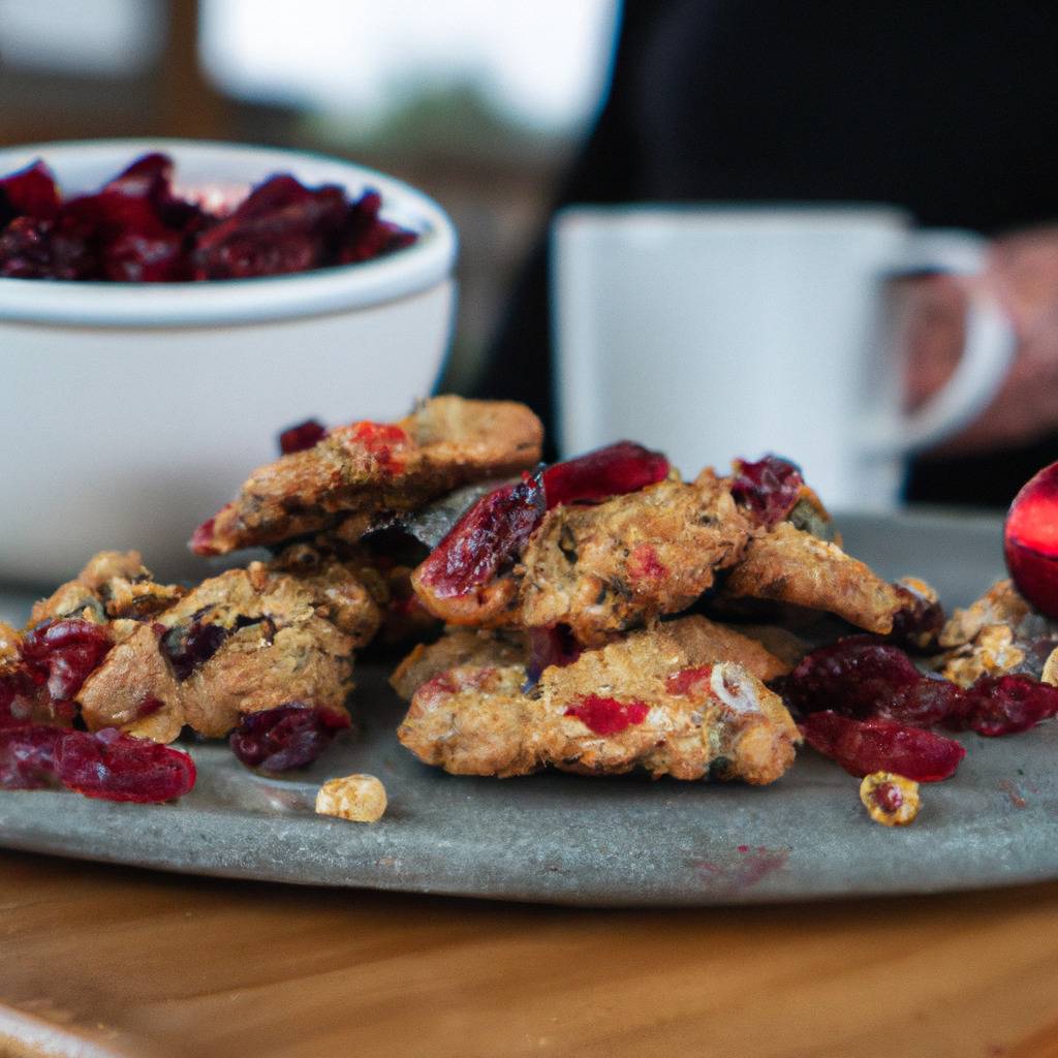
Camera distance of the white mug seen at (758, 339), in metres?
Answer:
0.51
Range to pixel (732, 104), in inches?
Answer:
25
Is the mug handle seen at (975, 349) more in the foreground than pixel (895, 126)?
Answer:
yep
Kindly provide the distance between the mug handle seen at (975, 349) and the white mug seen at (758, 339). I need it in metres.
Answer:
0.06
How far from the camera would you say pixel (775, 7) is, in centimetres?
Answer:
63
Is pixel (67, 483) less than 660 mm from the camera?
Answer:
yep
